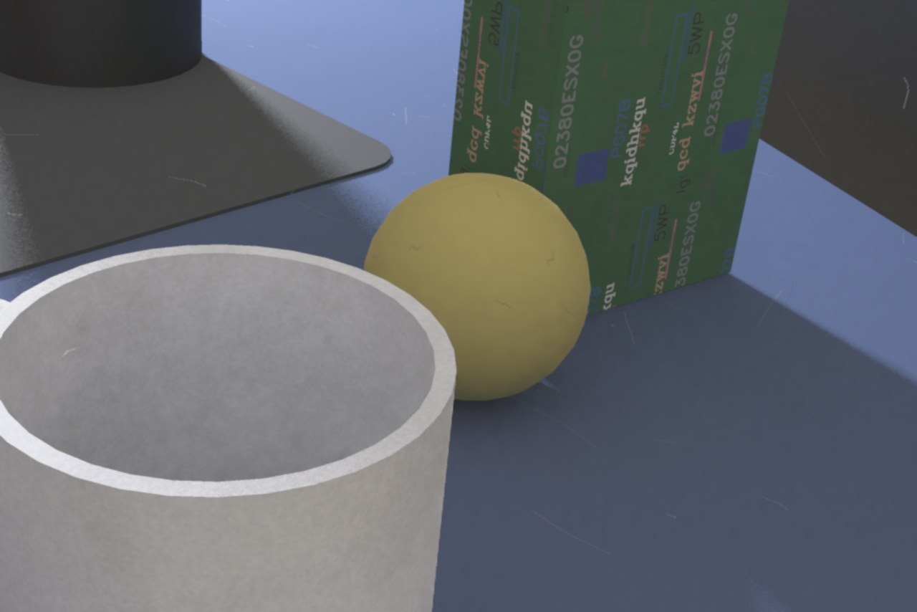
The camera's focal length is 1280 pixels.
From the camera's viewpoint, the farther of the ball at pixel [488, 276] and the surface at [66, 52] is the surface at [66, 52].
From the camera's viewpoint, the farther of the surface at [357, 380] and the surface at [315, 548] is the surface at [357, 380].
From the camera's viewpoint, the farther of the surface at [272, 474] and the surface at [390, 277] is the surface at [390, 277].
From the camera's viewpoint, the farther of the surface at [142, 75] and the surface at [49, 287] is the surface at [142, 75].
In the real scene, the ball at pixel [488, 276] and the surface at [272, 474] are separated by 8.3 cm, point to point.
